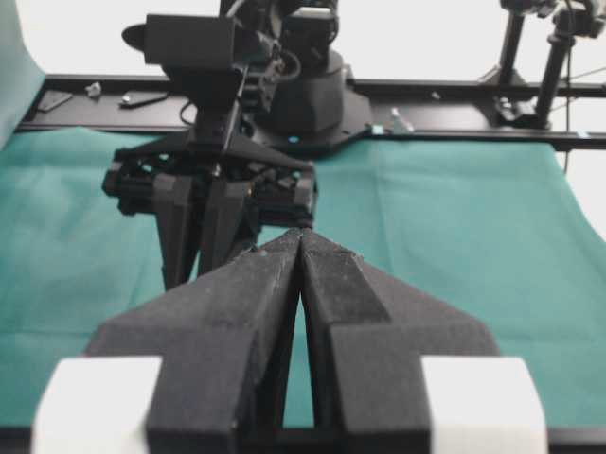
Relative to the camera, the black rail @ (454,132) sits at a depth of 77.9 centimeters.
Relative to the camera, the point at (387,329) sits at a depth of 6.0 centimeters.
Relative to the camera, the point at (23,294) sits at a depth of 52.7 centimeters.
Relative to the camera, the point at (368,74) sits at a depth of 87.7 centimeters.
